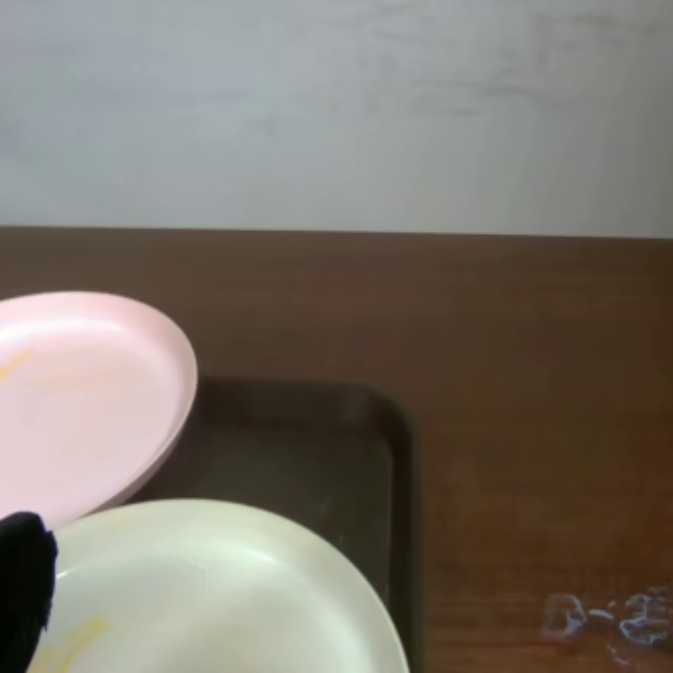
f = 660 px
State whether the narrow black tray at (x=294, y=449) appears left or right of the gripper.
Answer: The answer is left.
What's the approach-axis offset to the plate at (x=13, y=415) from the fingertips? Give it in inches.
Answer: 9 inches or so.
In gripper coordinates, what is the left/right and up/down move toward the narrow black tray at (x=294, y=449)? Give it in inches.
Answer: Go 2 inches left and 6 inches down.
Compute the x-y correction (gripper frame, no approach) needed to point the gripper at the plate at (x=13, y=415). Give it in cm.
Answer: Go 20 centimeters left and 14 centimeters down.
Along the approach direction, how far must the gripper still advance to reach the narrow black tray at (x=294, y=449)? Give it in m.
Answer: About 0.22 meters, forward only.
